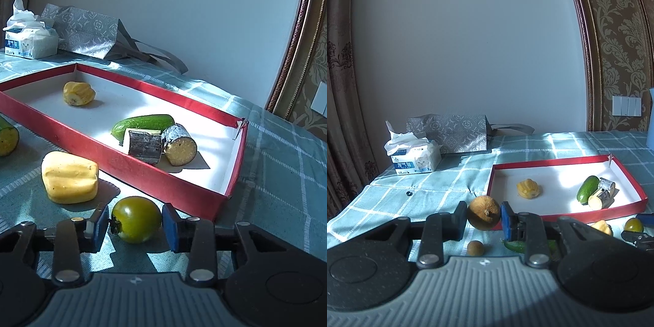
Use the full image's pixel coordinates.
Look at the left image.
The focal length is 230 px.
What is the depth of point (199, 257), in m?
0.07
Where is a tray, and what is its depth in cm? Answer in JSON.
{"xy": [106, 154], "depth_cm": 19.9}
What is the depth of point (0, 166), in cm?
19.2
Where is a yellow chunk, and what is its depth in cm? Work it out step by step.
Position in the image: (68, 177)
Opposite edges: (41, 177), (98, 178)
Size in pixels = sqrt((98 - 41)**2 + (178 - 177)**2) = 57 px
True size ~ 4.6 cm
Depth = focal length * true size / size in pixels = 230 * 4.6 / 57 = 18.6 cm
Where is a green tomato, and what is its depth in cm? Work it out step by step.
Position in the image: (135, 219)
Opposite edges: (113, 208), (157, 231)
Size in pixels = sqrt((157 - 113)**2 + (231 - 208)**2) = 50 px
True size ~ 3.4 cm
Depth = focal length * true size / size in pixels = 230 * 3.4 / 50 = 15.6 cm
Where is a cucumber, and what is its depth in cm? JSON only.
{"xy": [143, 125], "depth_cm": 24.7}
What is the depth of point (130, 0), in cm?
72.9
